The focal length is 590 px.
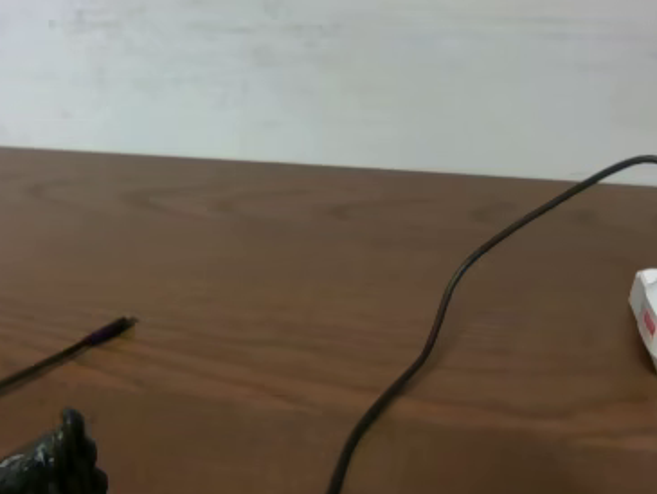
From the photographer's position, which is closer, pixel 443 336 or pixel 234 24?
pixel 443 336

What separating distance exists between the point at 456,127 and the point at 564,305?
0.25 meters

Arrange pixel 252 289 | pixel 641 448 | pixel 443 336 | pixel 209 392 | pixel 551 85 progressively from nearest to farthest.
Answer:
pixel 641 448 → pixel 209 392 → pixel 443 336 → pixel 252 289 → pixel 551 85

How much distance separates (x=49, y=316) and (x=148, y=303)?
0.218ft

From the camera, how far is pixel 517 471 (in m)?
0.28

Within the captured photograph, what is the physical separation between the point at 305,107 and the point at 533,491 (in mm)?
440

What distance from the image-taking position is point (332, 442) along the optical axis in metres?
0.31

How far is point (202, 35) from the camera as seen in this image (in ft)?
1.93

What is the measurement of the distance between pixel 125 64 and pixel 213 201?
187mm

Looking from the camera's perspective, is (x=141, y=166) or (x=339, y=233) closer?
(x=339, y=233)

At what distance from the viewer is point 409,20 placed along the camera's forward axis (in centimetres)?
54.3

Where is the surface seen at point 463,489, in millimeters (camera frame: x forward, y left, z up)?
(275, -65, -117)

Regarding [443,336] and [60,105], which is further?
[60,105]

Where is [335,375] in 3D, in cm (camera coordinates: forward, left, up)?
(35.0, -0.5, -7.7)

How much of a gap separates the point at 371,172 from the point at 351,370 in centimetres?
29.9

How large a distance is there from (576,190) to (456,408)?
305 mm

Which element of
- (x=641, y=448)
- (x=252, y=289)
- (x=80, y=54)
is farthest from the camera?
(x=80, y=54)

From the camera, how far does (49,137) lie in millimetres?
691

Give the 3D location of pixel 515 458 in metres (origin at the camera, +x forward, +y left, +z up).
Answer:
(0.288, -0.095, -0.108)

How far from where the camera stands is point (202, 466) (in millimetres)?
299

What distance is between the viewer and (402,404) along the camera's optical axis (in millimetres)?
326

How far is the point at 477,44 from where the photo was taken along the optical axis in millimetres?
541

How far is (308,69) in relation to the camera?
0.58m
